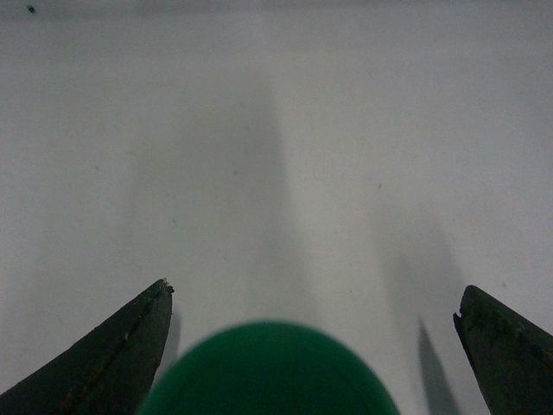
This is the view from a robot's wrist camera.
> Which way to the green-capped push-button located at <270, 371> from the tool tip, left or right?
Left
